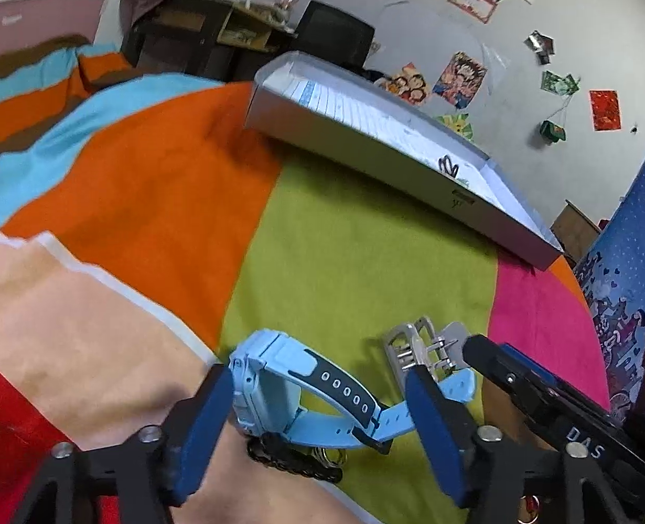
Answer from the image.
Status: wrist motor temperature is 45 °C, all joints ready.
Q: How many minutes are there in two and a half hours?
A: 150 minutes
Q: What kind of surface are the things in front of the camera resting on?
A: They are resting on a colorful blanket with patches of orange, green, pink and other colors.
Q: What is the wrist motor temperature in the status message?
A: The wrist motor temperature is 45 °C.
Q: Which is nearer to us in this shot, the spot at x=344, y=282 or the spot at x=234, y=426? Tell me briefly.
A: Going with the spot at x=234, y=426.
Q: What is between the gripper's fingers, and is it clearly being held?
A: A light blue watch is between the fingers, but it isn't clear that they are gripping it.
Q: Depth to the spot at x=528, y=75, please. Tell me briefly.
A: Roughly 1525 mm from the viewpoint.
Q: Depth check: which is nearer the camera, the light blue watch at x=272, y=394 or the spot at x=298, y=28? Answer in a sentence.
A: The light blue watch at x=272, y=394 is the nearer one.
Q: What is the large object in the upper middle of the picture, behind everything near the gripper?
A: An open, shallow box
